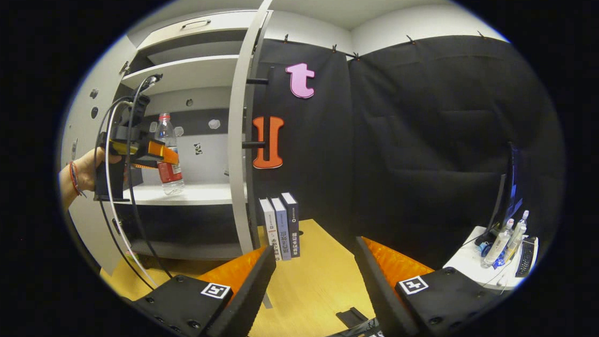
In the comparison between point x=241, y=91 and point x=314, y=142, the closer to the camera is point x=241, y=91.
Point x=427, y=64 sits 0.608 metres from the camera.
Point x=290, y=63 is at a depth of 0.984 metres.
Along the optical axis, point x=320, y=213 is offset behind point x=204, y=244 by 0.691 metres.
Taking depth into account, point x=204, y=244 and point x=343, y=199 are 1.016 metres apart.
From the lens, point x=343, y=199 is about 1.246 metres away.
